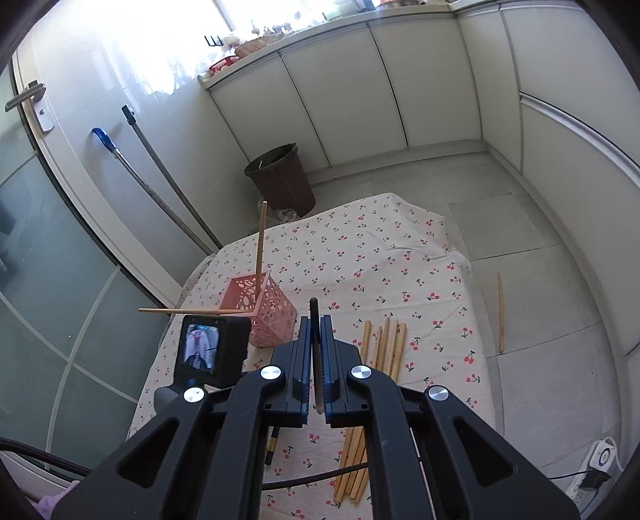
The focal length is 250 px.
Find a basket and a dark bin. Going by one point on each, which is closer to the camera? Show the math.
Basket: at (274, 315), depth ≈ 33.9 cm
Dark bin: at (276, 172), depth ≈ 94.2 cm
Depths: 33.9 < 94.2
Closer to the camera: basket
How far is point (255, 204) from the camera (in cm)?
121.6
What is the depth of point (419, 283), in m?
0.347
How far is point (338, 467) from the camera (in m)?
0.213
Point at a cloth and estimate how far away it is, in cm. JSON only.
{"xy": [374, 259], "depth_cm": 40.2}
